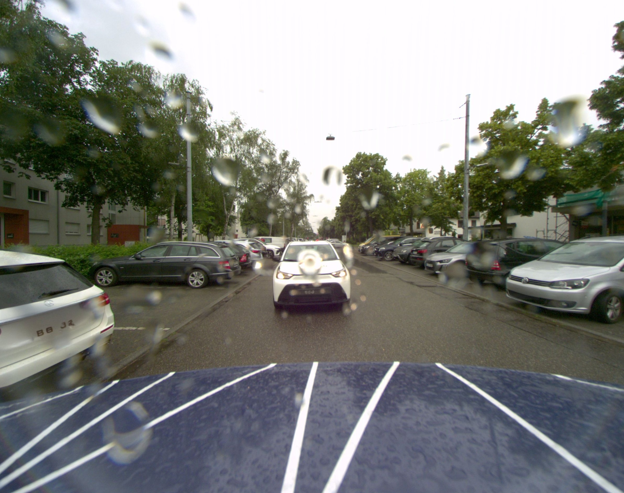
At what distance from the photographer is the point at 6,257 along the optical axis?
6177mm

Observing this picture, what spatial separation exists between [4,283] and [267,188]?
34160 millimetres

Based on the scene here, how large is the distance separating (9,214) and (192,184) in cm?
1035

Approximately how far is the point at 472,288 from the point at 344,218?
149 feet

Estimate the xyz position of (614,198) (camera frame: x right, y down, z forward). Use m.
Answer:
(20.18, -3.19, 15.56)

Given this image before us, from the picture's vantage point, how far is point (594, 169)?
10.0 metres

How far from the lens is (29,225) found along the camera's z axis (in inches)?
638

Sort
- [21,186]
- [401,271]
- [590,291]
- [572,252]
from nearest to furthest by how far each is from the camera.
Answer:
[590,291] → [572,252] → [401,271] → [21,186]

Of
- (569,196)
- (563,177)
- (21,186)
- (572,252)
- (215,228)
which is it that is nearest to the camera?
(572,252)

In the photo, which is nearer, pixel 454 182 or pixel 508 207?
pixel 508 207

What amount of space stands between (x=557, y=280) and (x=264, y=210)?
105 ft

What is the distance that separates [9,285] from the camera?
2.28 meters

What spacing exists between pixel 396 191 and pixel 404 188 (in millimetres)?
1523

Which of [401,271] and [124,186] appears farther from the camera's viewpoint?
[124,186]

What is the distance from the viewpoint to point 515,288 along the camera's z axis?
551cm

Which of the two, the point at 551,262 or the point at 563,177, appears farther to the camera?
the point at 563,177

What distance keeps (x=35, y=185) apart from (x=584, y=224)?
44165 millimetres

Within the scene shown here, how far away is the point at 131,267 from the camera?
7426 millimetres

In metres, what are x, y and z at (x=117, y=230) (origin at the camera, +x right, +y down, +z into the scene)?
(-24.73, -2.04, 30.87)

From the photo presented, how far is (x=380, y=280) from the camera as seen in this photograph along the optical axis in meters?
9.92

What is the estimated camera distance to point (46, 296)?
8.47 ft

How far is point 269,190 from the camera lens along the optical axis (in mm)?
35416

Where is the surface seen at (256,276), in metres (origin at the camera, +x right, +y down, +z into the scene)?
(-2.58, 1.39, 11.27)
